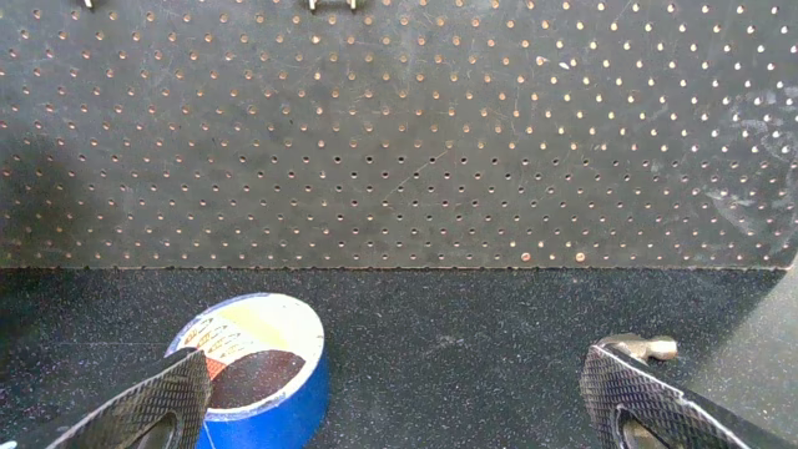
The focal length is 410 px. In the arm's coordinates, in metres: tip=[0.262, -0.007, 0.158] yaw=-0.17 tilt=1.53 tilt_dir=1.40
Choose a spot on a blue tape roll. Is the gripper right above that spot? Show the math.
Blue tape roll: pixel (256, 362)
Where the gripper would land: below the picture
Offset right in the picture ≈ -0.094 m
Offset up in the picture ≈ 0.119 m
Picture right, in the arm's axes = (cos(yaw), sin(yaw)) = (cos(-0.17), sin(-0.17)) = (0.986, -0.169)
Picture up, in the arm's axes = (-sin(yaw), cos(yaw)) = (0.169, 0.986)
Move = offset right × picture right + offset up × picture up = -0.094 × (0.986, -0.169) + 0.119 × (0.169, 0.986) = (-0.073, 0.133) m
Target = tip + move = (0.262, -0.007) + (-0.073, 0.133) = (0.189, 0.126) m
Distance to move = √((-0.073)² + 0.133²) = 0.152 m
Lined up (within 0.02 m)? 0.152 ≥ 0.02, so no
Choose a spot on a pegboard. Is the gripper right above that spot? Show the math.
Pegboard: pixel (399, 137)
Where the gripper would land: below the picture
Offset right in the picture ≈ -0.001 m
Offset up in the picture ≈ 0.244 m
Picture right, in the arm's axes = (cos(yaw), sin(yaw)) = (cos(-0.17), sin(-0.17)) = (0.986, -0.169)
Picture up, in the arm's axes = (-sin(yaw), cos(yaw)) = (0.169, 0.986)
Move = offset right × picture right + offset up × picture up = -0.001 × (0.986, -0.169) + 0.244 × (0.169, 0.986) = (0.040, 0.241) m
Target = tip + move = (0.262, -0.007) + (0.040, 0.241) = (0.302, 0.234) m
Distance to move = √(0.040² + 0.241²) = 0.244 m
Lined up (within 0.02 m)? 0.244 ≥ 0.02, so no
